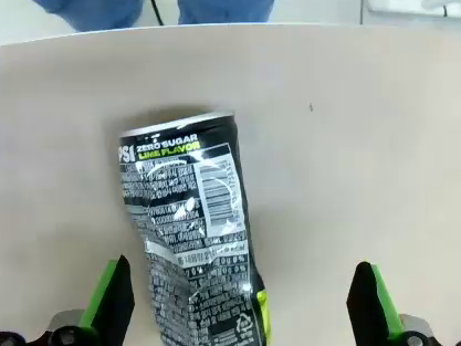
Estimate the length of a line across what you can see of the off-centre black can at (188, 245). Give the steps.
Physical size ≈ 4.6 cm
Edge pixels: (145, 253), (250, 235)
Size in pixels = √((250 - 145)² + (253 - 235)²) = 107 px
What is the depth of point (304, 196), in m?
0.215
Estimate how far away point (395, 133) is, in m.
0.224
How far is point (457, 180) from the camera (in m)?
0.238
